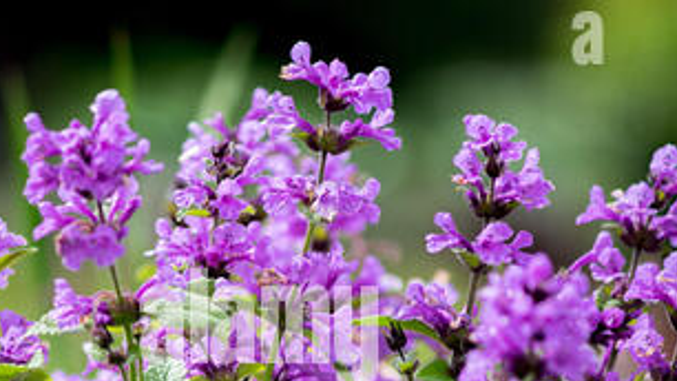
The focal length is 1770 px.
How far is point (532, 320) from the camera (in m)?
0.44
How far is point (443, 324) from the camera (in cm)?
51.8
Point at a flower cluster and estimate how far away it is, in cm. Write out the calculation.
Pixel: (87, 180)
Edge pixels: (78, 269), (102, 91)
Size in the image = √((102 - 78)² + (269 - 91)²) = 180 px
Physical size ≈ 4.9 cm
Distance = focal length · physical size / size in the image = 1770 · 4.9 / 180 = 48.2 cm
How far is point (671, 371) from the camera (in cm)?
51.4
